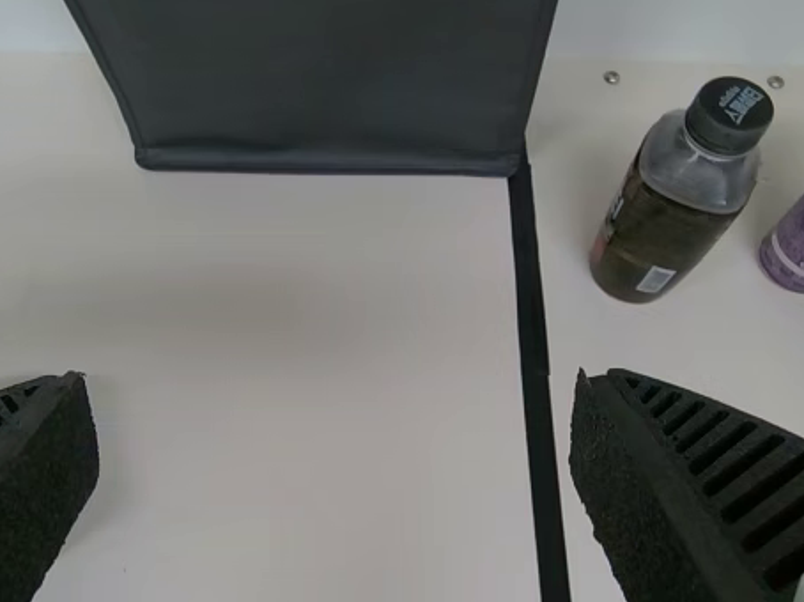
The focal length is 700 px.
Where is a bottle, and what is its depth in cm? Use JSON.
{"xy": [691, 177], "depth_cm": 38.3}
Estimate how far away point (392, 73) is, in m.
0.461
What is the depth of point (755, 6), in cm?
55.9
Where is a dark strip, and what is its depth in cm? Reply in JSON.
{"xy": [526, 250], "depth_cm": 51.6}
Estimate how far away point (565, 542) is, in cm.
42.5
